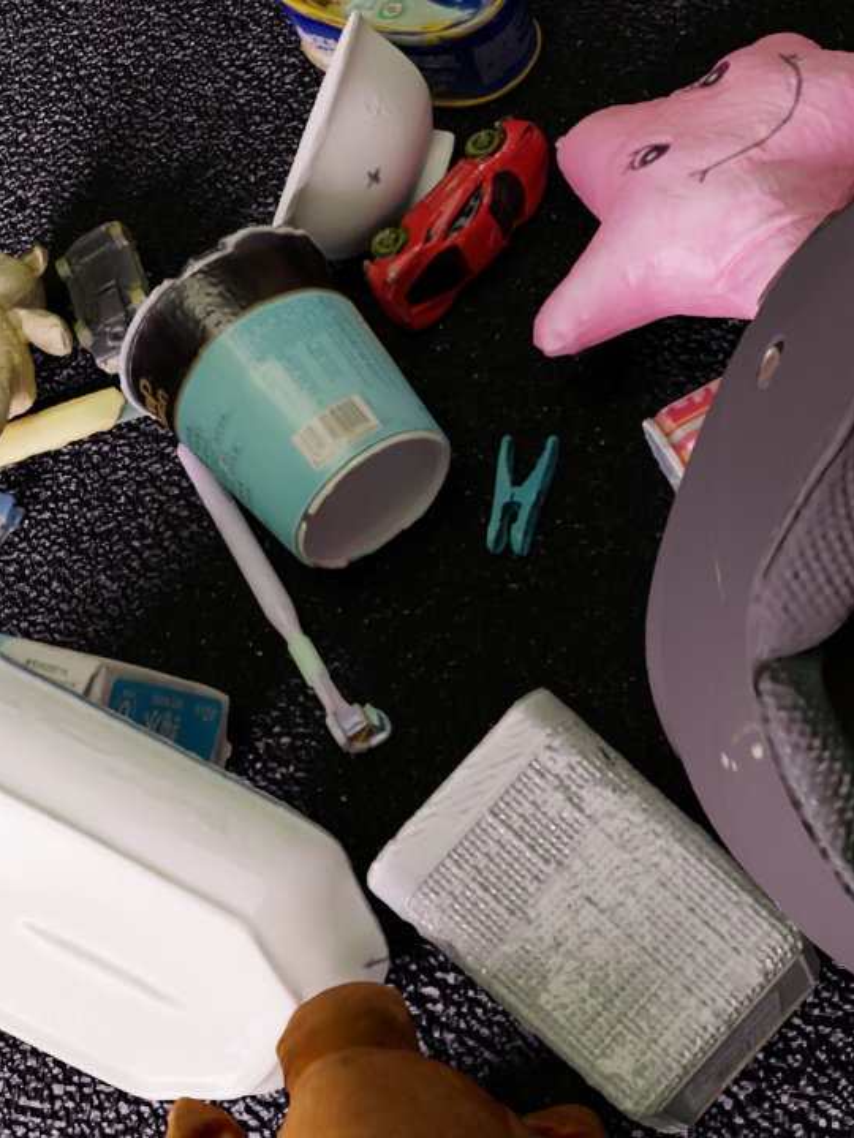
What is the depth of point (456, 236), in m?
0.638
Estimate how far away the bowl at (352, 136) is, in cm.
67.4
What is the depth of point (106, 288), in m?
0.723
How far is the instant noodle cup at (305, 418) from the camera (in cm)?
62.2
